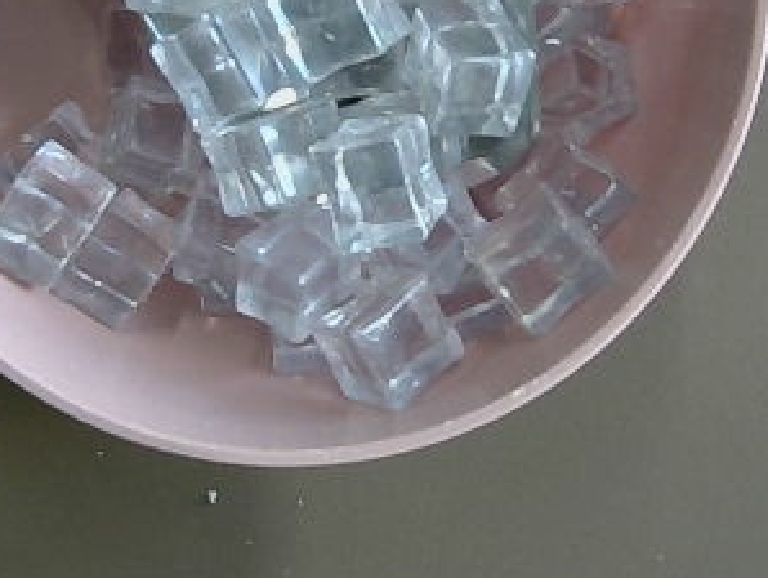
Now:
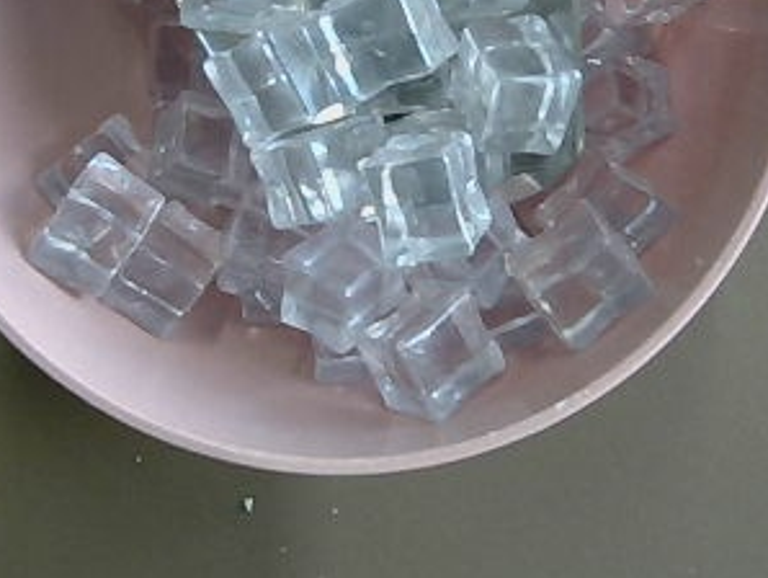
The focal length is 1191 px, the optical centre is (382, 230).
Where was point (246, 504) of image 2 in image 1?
[210, 497]
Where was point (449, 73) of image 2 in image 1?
[403, 55]
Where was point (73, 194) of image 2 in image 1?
[19, 184]
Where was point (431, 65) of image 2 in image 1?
[381, 47]
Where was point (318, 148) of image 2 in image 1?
[269, 133]
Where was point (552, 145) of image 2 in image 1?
[508, 127]
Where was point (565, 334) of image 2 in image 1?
[525, 319]
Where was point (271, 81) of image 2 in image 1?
[220, 65]
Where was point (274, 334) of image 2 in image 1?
[232, 324]
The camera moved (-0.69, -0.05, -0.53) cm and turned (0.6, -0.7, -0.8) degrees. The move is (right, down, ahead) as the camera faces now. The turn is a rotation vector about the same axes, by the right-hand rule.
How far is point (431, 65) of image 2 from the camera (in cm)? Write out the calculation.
Same point in image 1: (381, 47)
Lens distortion: small
With the camera's turn undone = (381, 47) rotated by (-0.6, 0.7, 0.8) degrees = (398, 60)
Shift in x = 398 - 431 = -33 px
Pixels from centre = 398 - 382 = 16 px
Depth = (focal length · move right - pixels from centre · move ahead) / shift = (1191 · (-0.69) - 16 · (-0.53)) / (-33) = (-821.79 - (-8.48)) / (-33) = -813.31 / (-33) = 24.6 cm
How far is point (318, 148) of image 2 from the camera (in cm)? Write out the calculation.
Same point in image 1: (269, 133)
Lens distortion: small
With the camera's turn undone = (269, 133) rotated by (-0.6, 0.7, 0.8) degrees = (285, 144)
Shift in x = 285 - 318 = -33 px
Pixels from centre = 285 - 382 = -97 px
Depth = (focal length · move right - pixels from centre · move ahead) / shift = (1191 · (-0.69) - (-97) · (-0.53)) / (-33) = (-821.79 - 51.41) / (-33) = -873.2 / (-33) = 26.5 cm
